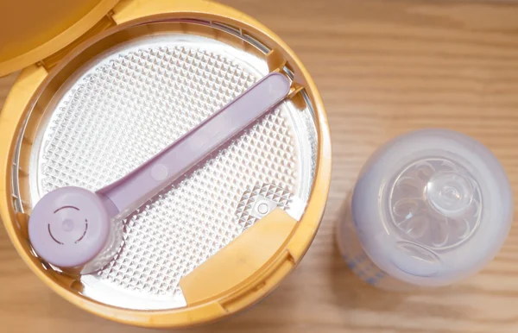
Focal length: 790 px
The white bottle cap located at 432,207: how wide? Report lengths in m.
Roughly 0.061 m.
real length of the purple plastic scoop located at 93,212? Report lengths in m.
Maybe 0.120 m.
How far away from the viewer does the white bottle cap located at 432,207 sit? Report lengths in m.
Around 0.313 m.
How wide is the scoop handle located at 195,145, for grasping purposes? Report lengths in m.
Best guess: 0.012 m.
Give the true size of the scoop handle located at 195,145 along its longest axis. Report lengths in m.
I'd guess 0.086 m.
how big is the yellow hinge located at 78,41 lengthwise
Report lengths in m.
0.036 m or so.
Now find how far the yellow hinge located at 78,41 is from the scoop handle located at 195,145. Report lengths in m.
~0.064 m
